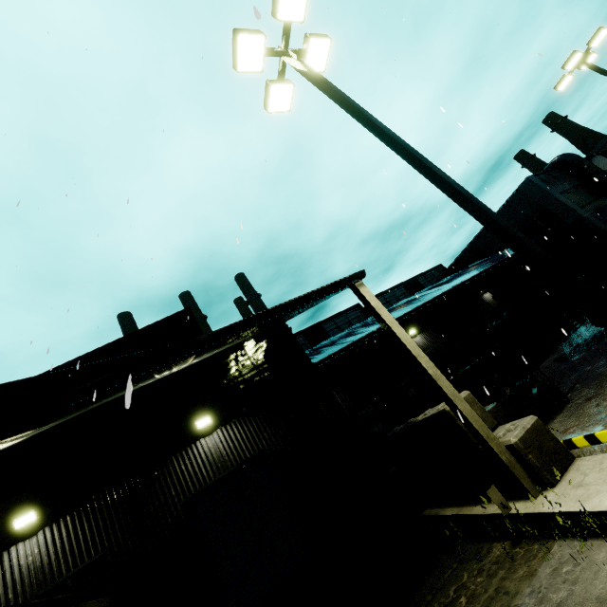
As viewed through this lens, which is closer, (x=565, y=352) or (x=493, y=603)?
(x=493, y=603)

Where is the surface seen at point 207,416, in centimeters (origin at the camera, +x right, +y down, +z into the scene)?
(-338, 397, 1064)

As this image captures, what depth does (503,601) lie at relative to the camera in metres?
4.65

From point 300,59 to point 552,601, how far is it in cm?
1023

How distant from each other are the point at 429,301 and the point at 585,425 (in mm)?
9897

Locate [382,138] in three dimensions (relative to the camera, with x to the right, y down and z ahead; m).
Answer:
(1.43, -2.97, 5.47)

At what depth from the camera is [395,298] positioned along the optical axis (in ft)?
93.6

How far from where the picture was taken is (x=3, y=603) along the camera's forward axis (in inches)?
293

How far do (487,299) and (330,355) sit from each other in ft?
65.8

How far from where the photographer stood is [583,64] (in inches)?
567

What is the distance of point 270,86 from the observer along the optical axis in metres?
7.21

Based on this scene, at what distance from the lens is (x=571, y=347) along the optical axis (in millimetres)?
14164

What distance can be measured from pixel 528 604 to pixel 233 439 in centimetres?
843

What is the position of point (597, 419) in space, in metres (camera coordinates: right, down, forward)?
(6.29, 2.48, 6.48)

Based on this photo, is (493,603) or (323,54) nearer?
(493,603)

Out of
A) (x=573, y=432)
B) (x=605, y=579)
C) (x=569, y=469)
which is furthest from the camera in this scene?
(x=573, y=432)

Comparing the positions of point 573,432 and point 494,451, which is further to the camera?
point 573,432

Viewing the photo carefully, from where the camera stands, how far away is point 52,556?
26.5 ft

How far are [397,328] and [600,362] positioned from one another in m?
7.69

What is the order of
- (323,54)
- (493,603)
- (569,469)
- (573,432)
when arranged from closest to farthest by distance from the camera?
(493,603)
(569,469)
(573,432)
(323,54)

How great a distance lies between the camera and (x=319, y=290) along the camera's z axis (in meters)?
7.14

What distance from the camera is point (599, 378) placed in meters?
8.45

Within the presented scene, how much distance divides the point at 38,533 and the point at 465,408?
11523 mm
